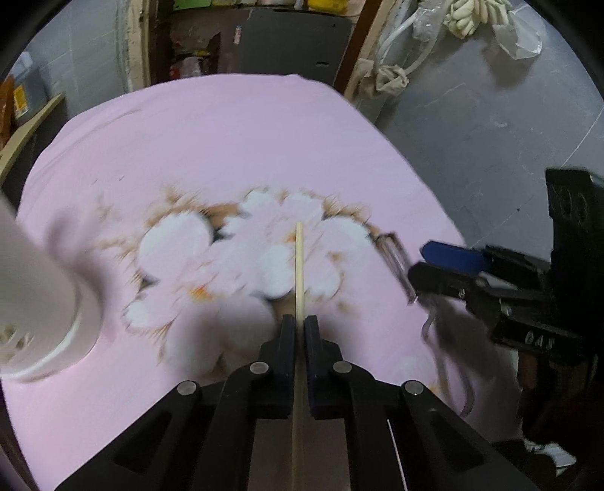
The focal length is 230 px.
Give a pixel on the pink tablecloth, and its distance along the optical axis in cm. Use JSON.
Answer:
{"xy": [227, 144], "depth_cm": 18.6}

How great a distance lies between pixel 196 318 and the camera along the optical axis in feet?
0.376

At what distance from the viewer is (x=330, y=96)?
297mm

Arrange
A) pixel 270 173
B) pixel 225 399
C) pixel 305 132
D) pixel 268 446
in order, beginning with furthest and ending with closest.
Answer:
pixel 305 132, pixel 270 173, pixel 268 446, pixel 225 399

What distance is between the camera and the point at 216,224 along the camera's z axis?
0.142 metres

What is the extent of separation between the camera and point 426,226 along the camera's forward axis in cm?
20.0

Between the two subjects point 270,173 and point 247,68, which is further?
point 247,68

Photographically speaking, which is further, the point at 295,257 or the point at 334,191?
the point at 334,191

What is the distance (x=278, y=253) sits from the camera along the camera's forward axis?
5.71 inches

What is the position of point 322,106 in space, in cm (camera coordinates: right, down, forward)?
(3.3, -21.7, 26.8)

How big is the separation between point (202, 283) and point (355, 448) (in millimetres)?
111

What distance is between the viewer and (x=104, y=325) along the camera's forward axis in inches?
3.93

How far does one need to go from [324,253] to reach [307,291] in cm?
3.1

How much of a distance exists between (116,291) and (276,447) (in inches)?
5.08

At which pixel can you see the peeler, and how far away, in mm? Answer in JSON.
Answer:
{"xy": [395, 257], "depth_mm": 167}

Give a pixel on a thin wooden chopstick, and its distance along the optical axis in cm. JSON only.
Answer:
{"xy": [299, 264], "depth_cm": 14.5}

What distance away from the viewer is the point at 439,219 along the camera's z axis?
0.213 m

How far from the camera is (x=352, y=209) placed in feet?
0.598

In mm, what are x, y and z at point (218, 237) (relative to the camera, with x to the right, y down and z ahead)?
(-50, -16, 138)

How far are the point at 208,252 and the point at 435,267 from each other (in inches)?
5.56
